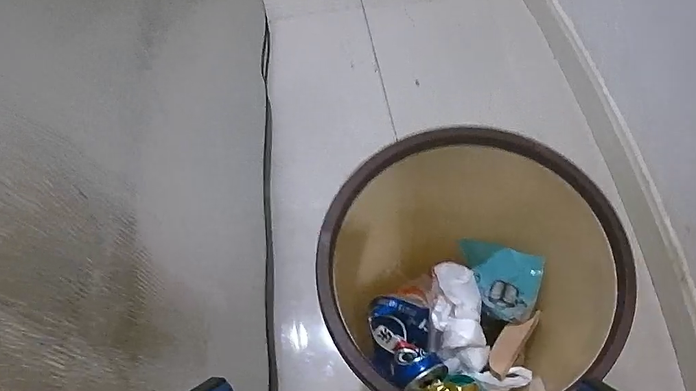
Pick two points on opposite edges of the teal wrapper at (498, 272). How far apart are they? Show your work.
Actual size: about 7.7 cm
Opposite edges: (490, 318), (503, 246)
Apparent size = sqrt((503 - 490)^2 + (318 - 246)^2) = 73 px
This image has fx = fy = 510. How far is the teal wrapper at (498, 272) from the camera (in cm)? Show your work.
Depth = focal length * actual size / apparent size = 510 * 7.7 / 73 = 53.8 cm
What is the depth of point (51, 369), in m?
0.170
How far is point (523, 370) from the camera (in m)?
0.520
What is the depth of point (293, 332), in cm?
60.9
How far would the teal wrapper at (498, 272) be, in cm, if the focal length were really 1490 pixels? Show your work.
Depth = focal length * actual size / apparent size = 1490 * 7.7 / 73 = 157.2 cm
